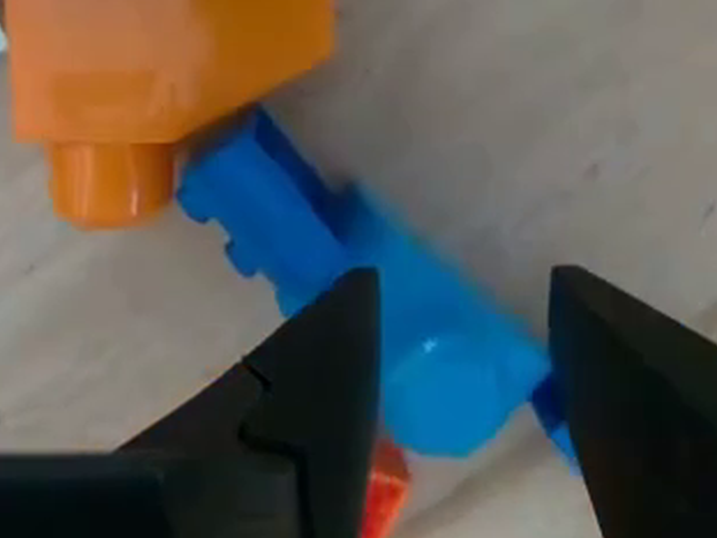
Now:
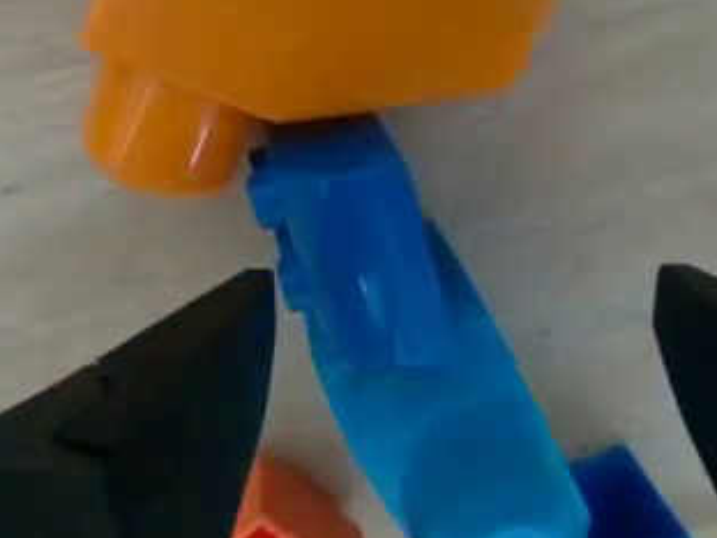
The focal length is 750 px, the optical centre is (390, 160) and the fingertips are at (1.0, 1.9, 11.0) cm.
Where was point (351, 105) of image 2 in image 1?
[219, 110]
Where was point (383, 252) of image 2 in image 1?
[276, 210]
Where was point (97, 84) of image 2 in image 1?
[50, 165]
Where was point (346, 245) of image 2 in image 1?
[255, 213]
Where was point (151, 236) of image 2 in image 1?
[139, 269]
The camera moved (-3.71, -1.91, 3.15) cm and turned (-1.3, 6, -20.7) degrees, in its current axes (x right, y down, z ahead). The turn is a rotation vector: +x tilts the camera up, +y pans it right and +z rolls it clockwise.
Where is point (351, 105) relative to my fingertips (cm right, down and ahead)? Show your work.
In image 1: (219, 110)
Lens distortion: small
Corrected for the turn = (219, 110) rotated by (1.3, -6, 20.7) degrees = (168, 18)
Disparity in x = 168 − 351 = -183 px
Pixels from centre = 168 − 390 = -222 px
Depth = (focal length × move right − pixels from centre × move ahead) ÷ disparity = (750 × (-3.71) − (-222) × 3.15) ÷ (-183) = (-2782.5 − (-699.3)) ÷ (-183) = -2083.2 ÷ (-183) = 11.4 cm
Right of the camera = (x − centre x) × depth ÷ focal length = (351 − 390) × 11.4 ÷ 750 = -0.6 cm
Down from the camera = (y − centre y) × depth ÷ focal length = (105 − 160) × 11.4 ÷ 750 = -0.8 cm
From the fingertips = (right, down, depth) − fingertips = (-0.6, -0.8, 11.4) − (1.0, 1.9, 11.0) = (-1.6, -2.7, 0.4) cm
Is that point where the fingertips would close? no
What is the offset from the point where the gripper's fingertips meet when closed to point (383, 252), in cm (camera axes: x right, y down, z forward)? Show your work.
In image 1: (276, 210)
Lens distortion: small
Corrected for the turn = (276, 210) rotated by (1.3, -6, 20.7) degrees = (188, 136)
Disparity in x = 188 − 383 = -195 px
Pixels from centre = 188 − 390 = -202 px
Depth = (focal length × move right − pixels from centre × move ahead) ÷ disparity = (750 × (-3.71) − (-202) × 3.15) ÷ (-195) = (-2782.5 − (-636.3)) ÷ (-195) = -2146.2 ÷ (-195) = 11.0 cm
Right of the camera = (x − centre x) × depth ÷ focal length = (383 − 390) × 11.0 ÷ 750 = -0.1 cm
Down from the camera = (y − centre y) × depth ÷ focal length = (252 − 160) × 11.0 ÷ 750 = 1.3 cm
From the fingertips = (right, down, depth) − fingertips = (-0.1, 1.3, 11.0) − (1.0, 1.9, 11.0) = (-1.1, -0.6, 0.0) cm
Is that point where the fingertips would close? yes
